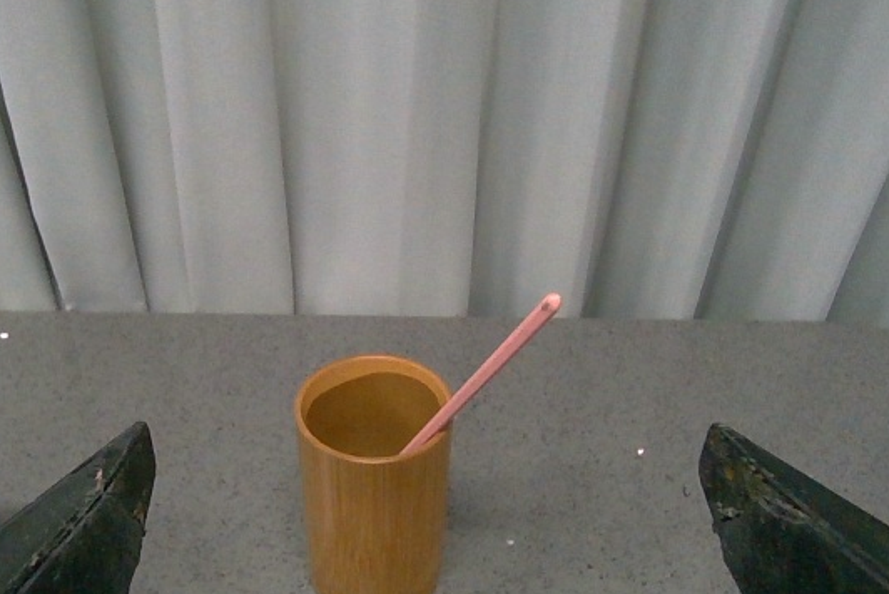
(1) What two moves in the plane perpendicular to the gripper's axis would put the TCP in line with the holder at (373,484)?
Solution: It's 0.1in left and 6.7in down in the gripper's frame.
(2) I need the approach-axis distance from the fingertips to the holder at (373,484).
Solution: 6.0in or so.
